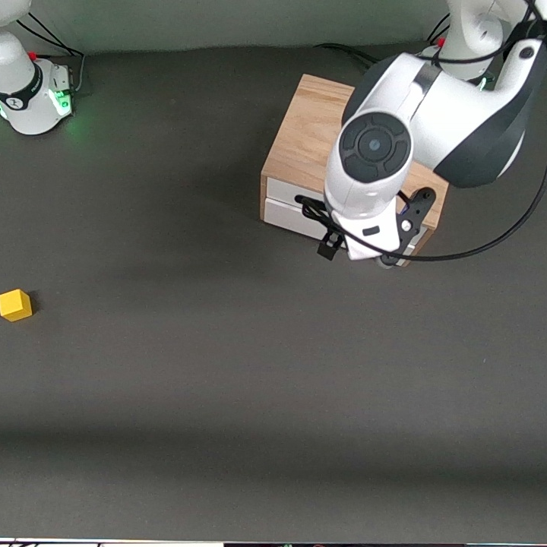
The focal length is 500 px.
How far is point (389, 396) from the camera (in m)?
1.006
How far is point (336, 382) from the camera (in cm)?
102.0
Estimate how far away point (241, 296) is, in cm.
109.5
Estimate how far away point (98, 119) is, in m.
1.277
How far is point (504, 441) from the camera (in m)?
0.965
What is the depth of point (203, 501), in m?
0.952
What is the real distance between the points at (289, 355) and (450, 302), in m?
0.368
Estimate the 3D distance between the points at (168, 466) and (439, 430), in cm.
54.0
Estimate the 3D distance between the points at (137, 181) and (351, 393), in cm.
69.2
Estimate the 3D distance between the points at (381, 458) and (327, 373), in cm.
19.0
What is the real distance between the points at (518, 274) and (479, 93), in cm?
71.7
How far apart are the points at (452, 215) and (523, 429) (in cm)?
47.5
